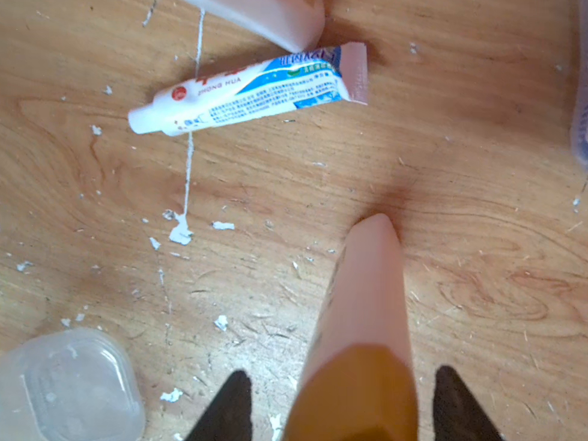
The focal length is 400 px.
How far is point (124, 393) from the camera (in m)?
0.198
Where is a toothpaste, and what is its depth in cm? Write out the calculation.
Pixel: (322, 76)
Endpoints: (130, 111), (367, 72)
Span in the image = √((367 - 130)² + (111 - 72)²) = 240 px
Actual span ≈ 10.0 cm
Depth = focal length · actual span / span in the image = 400 · 10.0 / 240 = 16.7 cm
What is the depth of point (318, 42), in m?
0.170
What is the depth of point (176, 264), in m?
0.188
